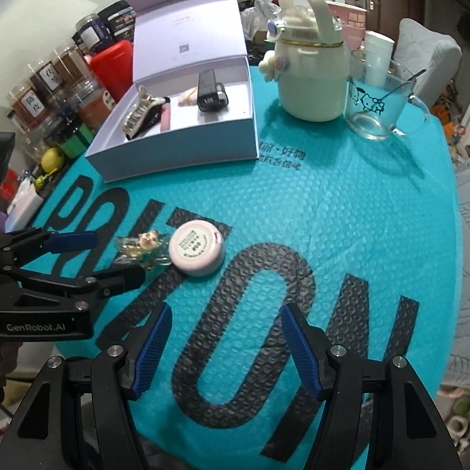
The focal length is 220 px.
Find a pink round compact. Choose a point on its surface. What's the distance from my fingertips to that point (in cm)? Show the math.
Where the fingertips would meet: at (228, 308), depth: about 12.9 cm
Pink round compact: at (196, 245), depth: about 18.9 cm
Forward = object depth - fingertip depth = 18.9 - 12.9 = 6.0 cm
Right of the fingertips: about -2.7 cm
Down from the fingertips: about -3.7 cm
Straight-line distance = sqrt(forward^2 + right^2 + down^2) = sqrt(6.0^2 + (-2.7)^2 + (-3.7)^2) = 7.5 cm
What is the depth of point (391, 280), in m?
0.161
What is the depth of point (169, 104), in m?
0.321
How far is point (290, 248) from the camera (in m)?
0.193
